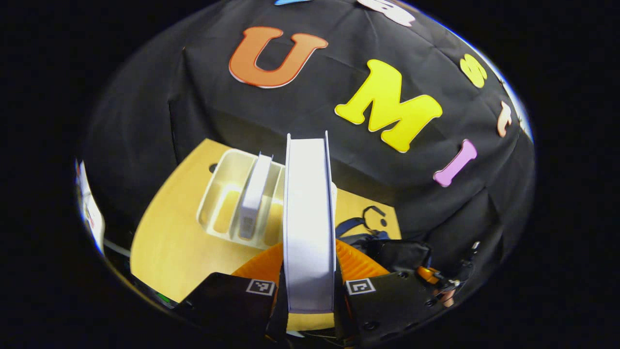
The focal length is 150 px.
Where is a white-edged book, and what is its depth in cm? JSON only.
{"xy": [309, 223], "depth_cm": 11.4}
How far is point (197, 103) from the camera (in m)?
0.434
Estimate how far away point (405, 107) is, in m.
0.398
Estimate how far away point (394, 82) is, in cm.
34.3
